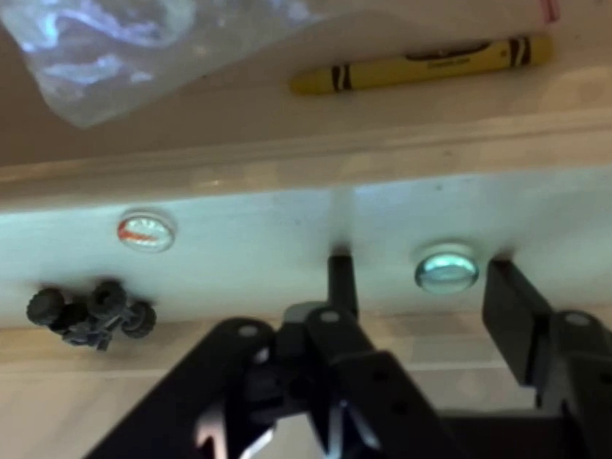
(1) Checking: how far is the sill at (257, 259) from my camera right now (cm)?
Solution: 16.8
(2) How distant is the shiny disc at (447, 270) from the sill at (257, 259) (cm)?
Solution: 5.8
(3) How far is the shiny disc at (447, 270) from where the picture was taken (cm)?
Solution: 16.0
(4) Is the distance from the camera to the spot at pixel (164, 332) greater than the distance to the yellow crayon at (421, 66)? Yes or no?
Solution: yes
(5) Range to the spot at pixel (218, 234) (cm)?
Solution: 15.7
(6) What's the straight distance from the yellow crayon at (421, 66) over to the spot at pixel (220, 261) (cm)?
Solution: 9.4
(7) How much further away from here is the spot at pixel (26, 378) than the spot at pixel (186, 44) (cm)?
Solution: 12.2
